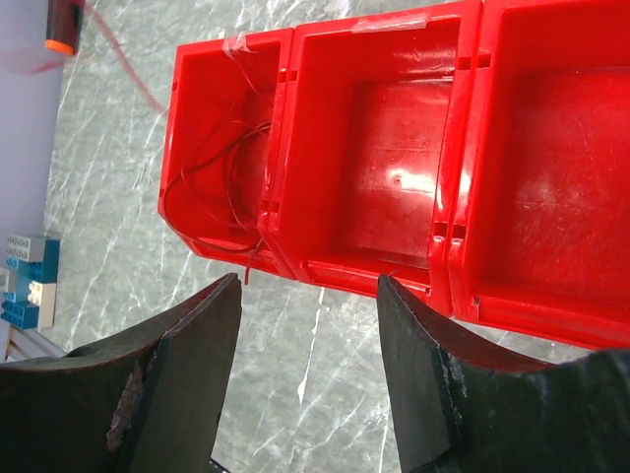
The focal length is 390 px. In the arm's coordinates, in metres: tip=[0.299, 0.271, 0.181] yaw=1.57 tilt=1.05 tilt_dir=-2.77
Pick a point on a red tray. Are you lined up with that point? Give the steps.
Red tray: pixel (538, 260)
Where the gripper would land, going straight down: (423, 272)
Error right in the picture: about 0.067 m
Error up in the picture: about 0.008 m
Picture right, in the arm's axes = (cos(yaw), sin(yaw)) = (cos(1.57), sin(1.57)) = (0.001, 1.000)
Picture up, in the arm's axes = (-sin(yaw), cos(yaw)) = (-1.000, 0.001)
Move = error right * picture right + error up * picture up = 0.067 * (0.001, 1.000) + 0.008 * (-1.000, 0.001) = (-0.008, 0.067) m
Target = tip + move = (0.299, 0.271) + (-0.008, 0.067) = (0.291, 0.338) m
Length of the move = sqrt((-0.008)^2 + 0.067^2) = 0.067 m
Lined up (within 0.02 m)? 0.067 >= 0.02, so no
